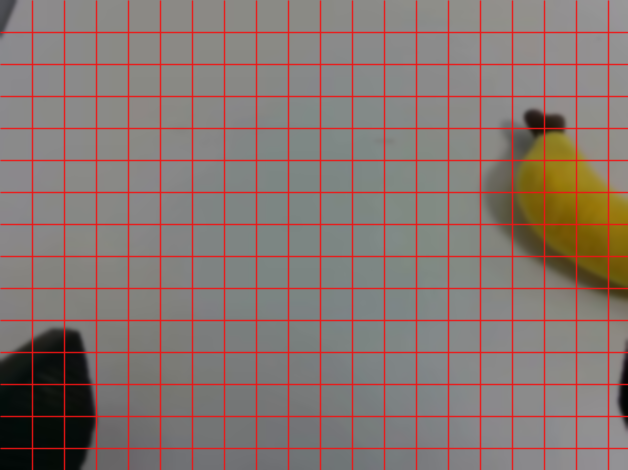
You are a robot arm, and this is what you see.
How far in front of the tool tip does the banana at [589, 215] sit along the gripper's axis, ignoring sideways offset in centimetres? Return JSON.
{"result_cm": 24.4}
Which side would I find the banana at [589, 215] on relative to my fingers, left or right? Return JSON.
{"result": "right"}
